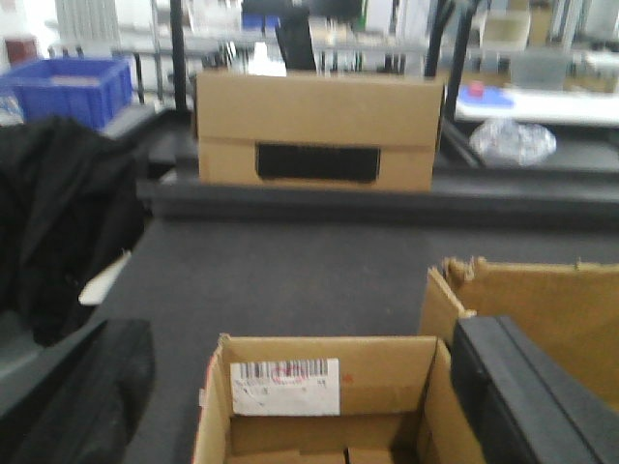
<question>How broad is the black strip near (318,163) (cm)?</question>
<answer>Approximately 6.2 centimeters.</answer>
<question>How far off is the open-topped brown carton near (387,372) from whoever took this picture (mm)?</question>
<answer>Approximately 443 millimeters.</answer>
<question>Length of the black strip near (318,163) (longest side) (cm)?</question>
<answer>Approximately 23.8 centimeters.</answer>
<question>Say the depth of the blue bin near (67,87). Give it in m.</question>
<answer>Approximately 1.363 meters.</answer>
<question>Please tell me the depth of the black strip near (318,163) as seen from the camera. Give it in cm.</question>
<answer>Approximately 92.0 centimeters.</answer>
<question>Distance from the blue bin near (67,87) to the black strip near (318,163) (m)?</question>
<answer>Approximately 0.865 meters.</answer>
